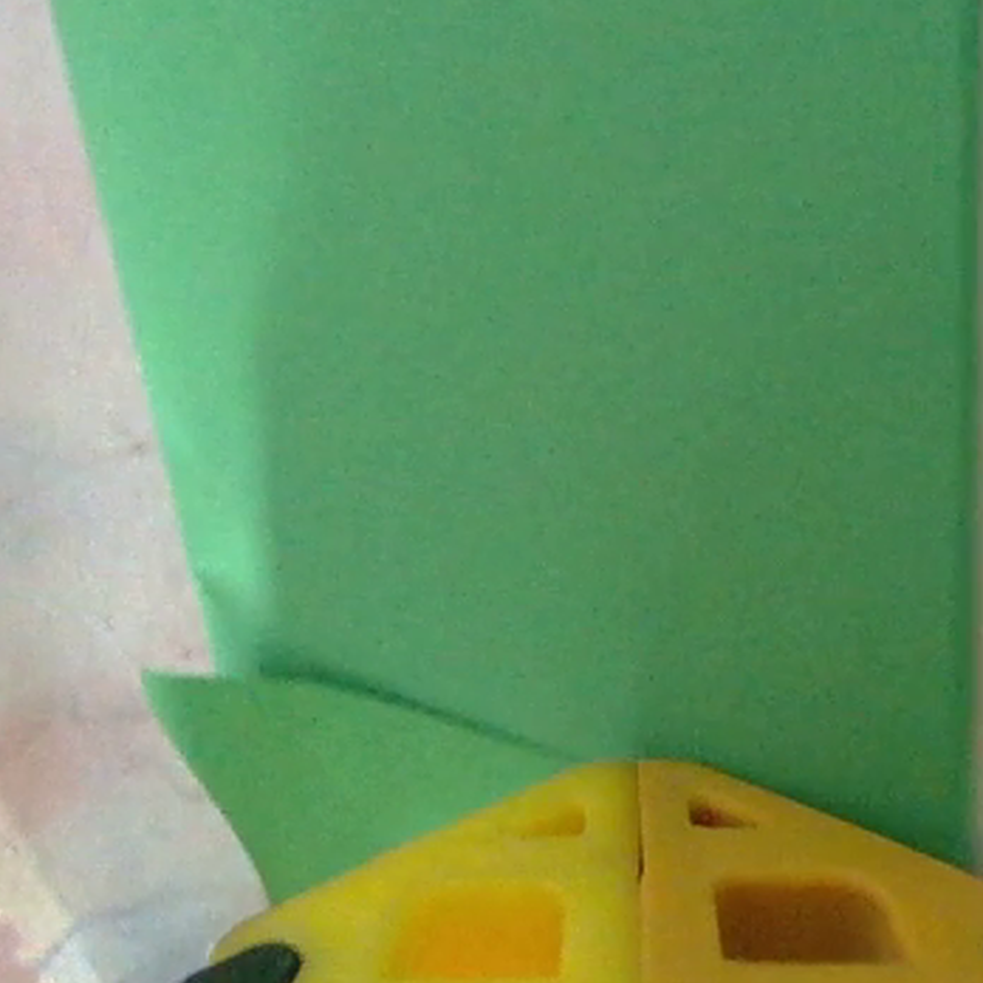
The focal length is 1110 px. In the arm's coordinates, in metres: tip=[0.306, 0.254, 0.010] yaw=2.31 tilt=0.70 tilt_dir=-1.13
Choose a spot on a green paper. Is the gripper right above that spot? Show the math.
Green paper: pixel (529, 74)
Where the gripper would land: (659, 810)
Gap right in the picture ~ -0.009 m
Gap up in the picture ~ 0.060 m
Picture right, in the arm's axes = (cos(yaw), sin(yaw)) = (cos(2.31), sin(2.31)) = (-0.674, 0.739)
Picture up, in the arm's axes = (-sin(yaw), cos(yaw)) = (-0.739, -0.674)
Move = gap right * picture right + gap up * picture up = -0.009 * (-0.674, 0.739) + 0.060 * (-0.739, -0.674) = (-0.038, -0.047) m
Target = tip + move = (0.306, 0.254) + (-0.038, -0.047) = (0.268, 0.207) m
Length of the move = sqrt((-0.038)**2 + (-0.047)**2) = 0.060 m
Lined up (within 0.02 m)? 0.060 >= 0.02, so no
